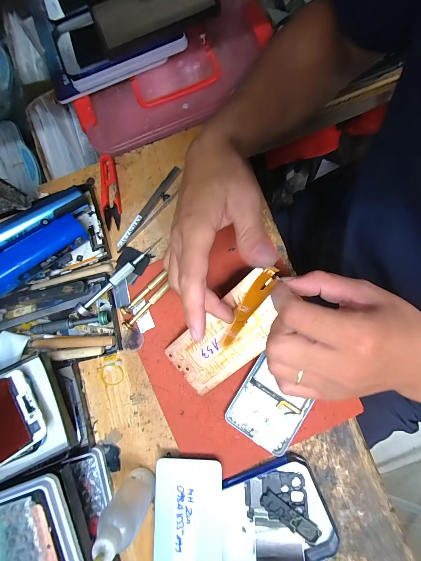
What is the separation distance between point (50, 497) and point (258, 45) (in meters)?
0.605

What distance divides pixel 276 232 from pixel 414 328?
178mm

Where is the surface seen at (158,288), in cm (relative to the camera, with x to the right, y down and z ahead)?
(-6.3, 1.0, 31.3)

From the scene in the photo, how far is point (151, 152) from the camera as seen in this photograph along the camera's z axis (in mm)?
345

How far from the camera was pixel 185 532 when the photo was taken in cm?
26.7

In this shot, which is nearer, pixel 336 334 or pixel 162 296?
pixel 336 334

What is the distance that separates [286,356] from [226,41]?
0.467 m

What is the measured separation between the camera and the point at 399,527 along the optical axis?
26.8 centimetres

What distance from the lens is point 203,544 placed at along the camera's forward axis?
26.7 cm

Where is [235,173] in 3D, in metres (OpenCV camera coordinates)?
(0.020, -0.085, 0.205)

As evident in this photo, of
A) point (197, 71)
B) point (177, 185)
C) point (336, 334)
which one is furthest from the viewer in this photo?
point (197, 71)

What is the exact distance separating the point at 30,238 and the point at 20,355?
0.449 feet

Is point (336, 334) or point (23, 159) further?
point (23, 159)

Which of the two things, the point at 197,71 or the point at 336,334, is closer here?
the point at 336,334

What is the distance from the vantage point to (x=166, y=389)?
0.301 metres

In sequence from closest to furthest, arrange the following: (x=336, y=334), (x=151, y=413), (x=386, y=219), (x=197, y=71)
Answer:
(x=336, y=334)
(x=386, y=219)
(x=151, y=413)
(x=197, y=71)

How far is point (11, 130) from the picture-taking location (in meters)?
0.469

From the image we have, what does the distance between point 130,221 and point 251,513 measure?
0.363 m

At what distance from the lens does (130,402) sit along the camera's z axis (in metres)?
0.305

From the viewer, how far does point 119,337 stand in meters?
0.307

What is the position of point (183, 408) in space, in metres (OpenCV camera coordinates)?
(-0.031, 0.147, 0.295)

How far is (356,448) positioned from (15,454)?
0.348 m

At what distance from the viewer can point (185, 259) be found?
19.5 cm
